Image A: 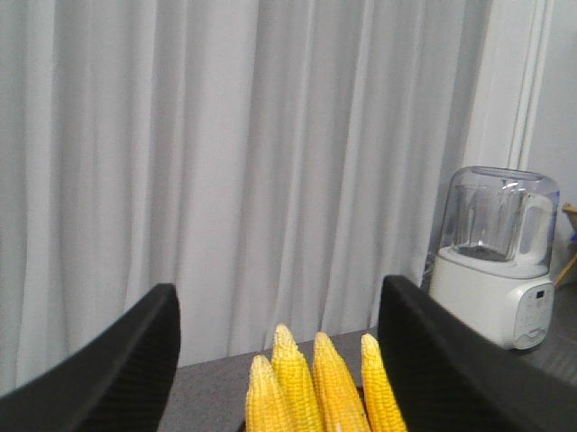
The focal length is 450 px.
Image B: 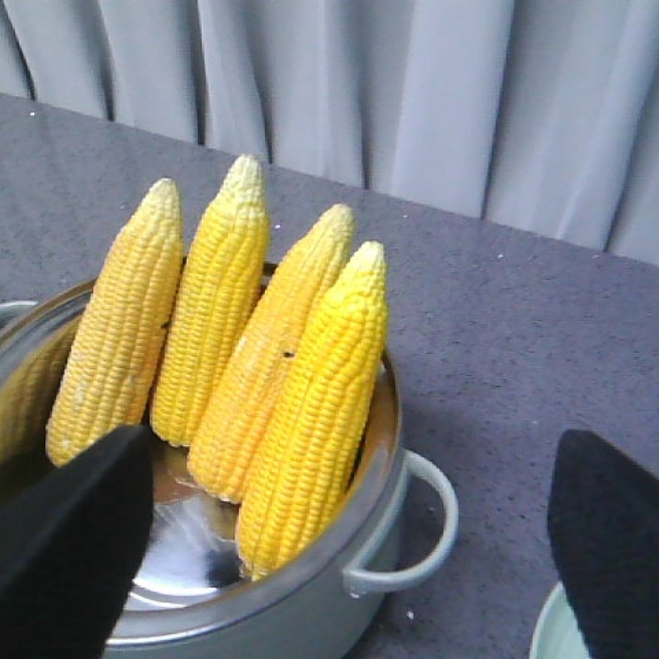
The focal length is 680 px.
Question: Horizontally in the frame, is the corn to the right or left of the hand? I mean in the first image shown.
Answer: right

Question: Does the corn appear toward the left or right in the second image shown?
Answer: left

